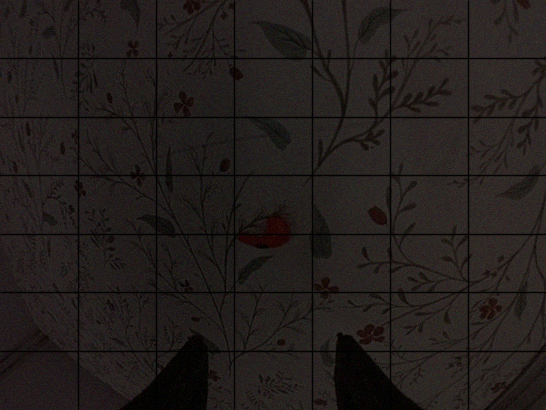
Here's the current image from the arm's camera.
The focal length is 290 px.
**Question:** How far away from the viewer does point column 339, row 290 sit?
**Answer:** 16.0 cm

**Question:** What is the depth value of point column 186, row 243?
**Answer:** 18.6 cm

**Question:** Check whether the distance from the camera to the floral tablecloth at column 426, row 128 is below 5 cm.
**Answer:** no

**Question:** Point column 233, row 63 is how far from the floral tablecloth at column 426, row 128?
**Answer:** 9.8 cm

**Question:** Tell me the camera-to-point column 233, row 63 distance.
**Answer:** 13.5 cm

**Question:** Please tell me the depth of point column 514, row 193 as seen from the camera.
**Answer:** 10.8 cm

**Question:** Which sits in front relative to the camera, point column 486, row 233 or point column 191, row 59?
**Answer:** point column 486, row 233

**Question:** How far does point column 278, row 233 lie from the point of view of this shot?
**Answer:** 14.9 cm

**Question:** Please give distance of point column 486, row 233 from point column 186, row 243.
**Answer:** 17.8 cm

